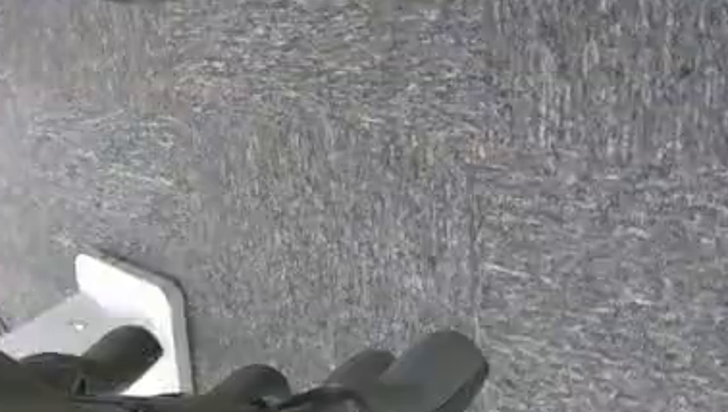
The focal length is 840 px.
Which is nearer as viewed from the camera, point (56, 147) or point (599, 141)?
point (599, 141)

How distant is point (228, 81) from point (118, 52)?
231 millimetres

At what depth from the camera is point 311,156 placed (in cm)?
94.7

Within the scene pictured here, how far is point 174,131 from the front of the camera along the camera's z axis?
43.33 inches

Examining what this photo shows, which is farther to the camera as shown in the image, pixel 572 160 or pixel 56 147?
pixel 56 147

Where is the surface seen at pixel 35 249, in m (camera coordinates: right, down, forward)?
(-0.621, 0.080, 1.505)

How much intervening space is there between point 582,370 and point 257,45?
0.489 metres

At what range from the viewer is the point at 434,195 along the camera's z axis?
0.849 m

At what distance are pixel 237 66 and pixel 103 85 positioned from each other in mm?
311

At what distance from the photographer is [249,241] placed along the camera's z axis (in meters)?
1.065

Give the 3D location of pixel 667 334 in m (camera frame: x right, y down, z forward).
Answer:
(0.248, 0.108, 0.733)

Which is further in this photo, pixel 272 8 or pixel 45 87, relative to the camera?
pixel 45 87

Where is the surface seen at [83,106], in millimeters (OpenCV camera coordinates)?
(-429, -153, 1240)

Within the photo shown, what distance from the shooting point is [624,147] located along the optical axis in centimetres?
71.1

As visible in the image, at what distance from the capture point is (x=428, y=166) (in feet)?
2.766

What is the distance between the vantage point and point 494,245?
0.821 m

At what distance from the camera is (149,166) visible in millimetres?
1167

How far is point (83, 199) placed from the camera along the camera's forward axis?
1.320m

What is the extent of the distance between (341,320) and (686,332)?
0.397 meters

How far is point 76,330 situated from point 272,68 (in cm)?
59.5

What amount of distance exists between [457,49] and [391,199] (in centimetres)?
17.8
